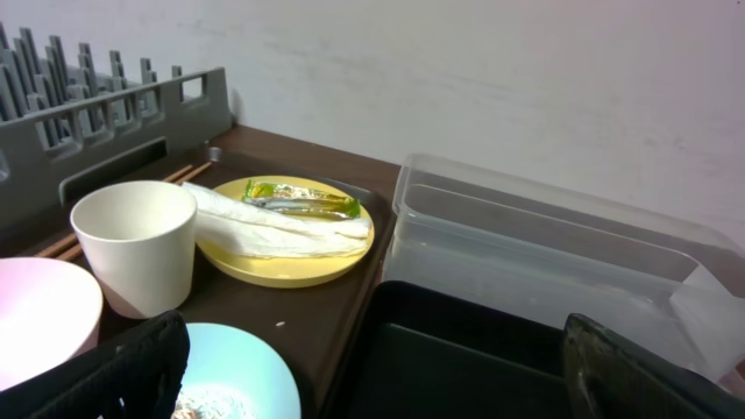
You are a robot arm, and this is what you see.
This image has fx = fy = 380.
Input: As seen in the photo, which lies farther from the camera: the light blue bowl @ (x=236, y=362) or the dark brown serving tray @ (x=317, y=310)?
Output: The dark brown serving tray
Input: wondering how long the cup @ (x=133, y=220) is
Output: About 0.101 m
